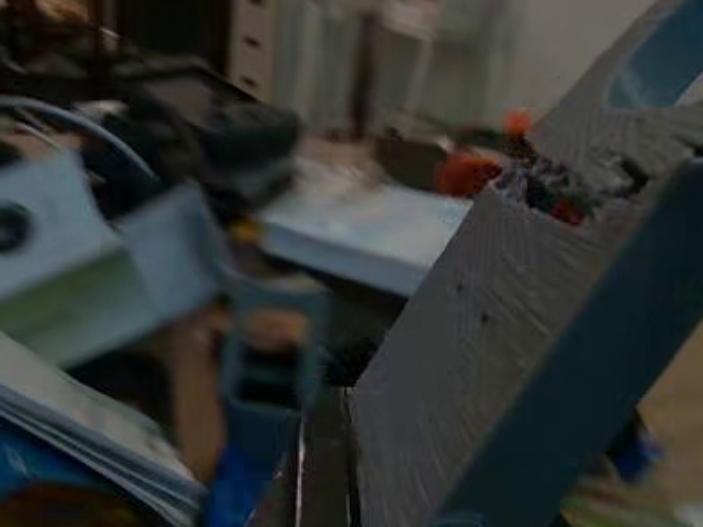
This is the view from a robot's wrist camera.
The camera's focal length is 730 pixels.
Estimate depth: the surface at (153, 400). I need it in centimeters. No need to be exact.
Approx. 32 cm
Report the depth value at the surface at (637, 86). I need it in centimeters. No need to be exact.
Approx. 7 cm
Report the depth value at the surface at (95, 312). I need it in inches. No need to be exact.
Approx. 12 in
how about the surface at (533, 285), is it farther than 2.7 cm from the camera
Yes
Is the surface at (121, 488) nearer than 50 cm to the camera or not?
Yes
